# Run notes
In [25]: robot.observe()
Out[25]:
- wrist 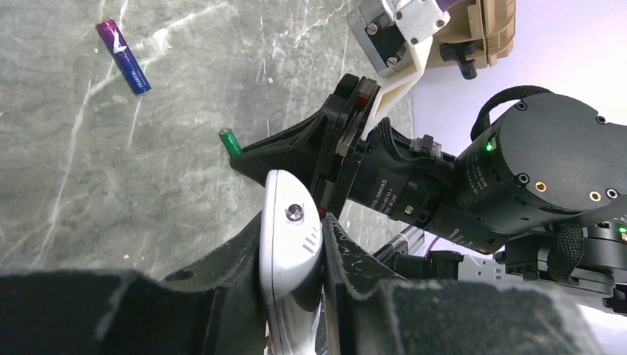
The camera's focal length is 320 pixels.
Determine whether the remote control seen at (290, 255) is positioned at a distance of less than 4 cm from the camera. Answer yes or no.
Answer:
no
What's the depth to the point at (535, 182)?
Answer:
13.3 cm
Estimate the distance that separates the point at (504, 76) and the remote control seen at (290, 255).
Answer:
82.7 cm
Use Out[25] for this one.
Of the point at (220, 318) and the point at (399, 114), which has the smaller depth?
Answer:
the point at (220, 318)
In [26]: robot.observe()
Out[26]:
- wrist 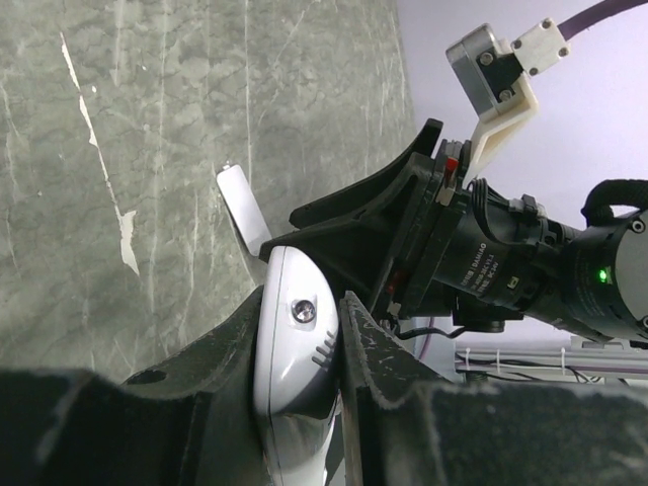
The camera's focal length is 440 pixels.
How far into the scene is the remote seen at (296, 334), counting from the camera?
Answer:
10.3 cm
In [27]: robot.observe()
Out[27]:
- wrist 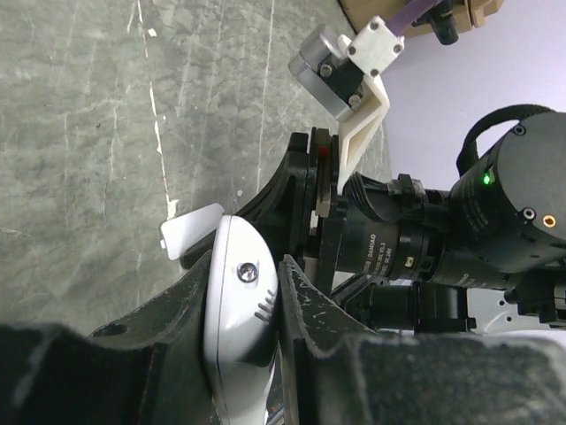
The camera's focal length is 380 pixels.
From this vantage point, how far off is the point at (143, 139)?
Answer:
25.4 cm
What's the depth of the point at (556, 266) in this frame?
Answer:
20.7 cm
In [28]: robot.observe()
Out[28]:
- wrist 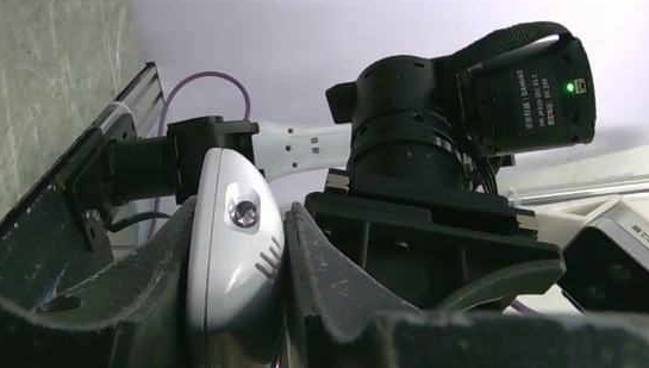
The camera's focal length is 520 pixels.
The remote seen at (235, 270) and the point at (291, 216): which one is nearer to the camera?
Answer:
the remote seen at (235, 270)
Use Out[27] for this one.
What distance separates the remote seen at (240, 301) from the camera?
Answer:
10.3 cm
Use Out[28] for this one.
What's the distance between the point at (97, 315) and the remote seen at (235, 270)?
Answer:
3.1 cm
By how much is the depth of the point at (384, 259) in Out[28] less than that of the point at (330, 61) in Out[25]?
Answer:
22.5 cm
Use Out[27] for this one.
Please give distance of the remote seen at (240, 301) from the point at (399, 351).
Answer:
7.3 cm
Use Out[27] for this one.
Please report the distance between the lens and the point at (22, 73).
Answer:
19.1 cm
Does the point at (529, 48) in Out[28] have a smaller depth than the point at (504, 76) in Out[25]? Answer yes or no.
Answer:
yes
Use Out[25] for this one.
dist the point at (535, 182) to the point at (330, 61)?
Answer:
35.0 cm
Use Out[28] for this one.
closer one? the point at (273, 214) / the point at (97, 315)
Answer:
the point at (97, 315)
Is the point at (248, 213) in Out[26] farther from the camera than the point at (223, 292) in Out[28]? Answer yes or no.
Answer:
yes
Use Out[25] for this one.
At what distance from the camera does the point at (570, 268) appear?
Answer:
18.7 cm
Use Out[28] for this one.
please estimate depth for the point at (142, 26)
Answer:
71.4 cm
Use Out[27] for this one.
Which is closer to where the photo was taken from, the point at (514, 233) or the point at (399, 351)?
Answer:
the point at (399, 351)
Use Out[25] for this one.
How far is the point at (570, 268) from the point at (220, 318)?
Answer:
21.4 cm
